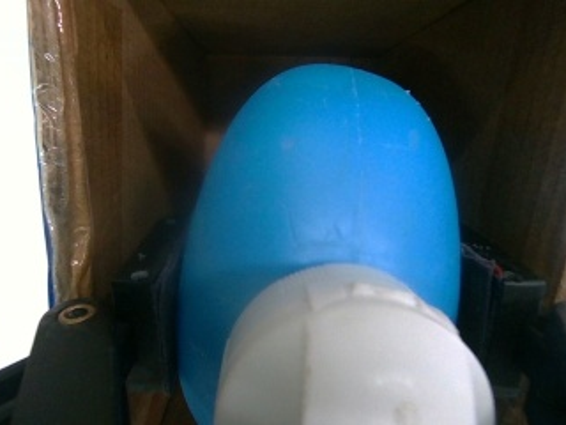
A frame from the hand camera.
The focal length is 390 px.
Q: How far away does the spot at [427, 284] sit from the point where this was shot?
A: approximately 7.0 cm
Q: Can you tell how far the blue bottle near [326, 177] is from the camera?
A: approximately 6.5 cm
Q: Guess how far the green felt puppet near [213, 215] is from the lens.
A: no green felt puppet visible
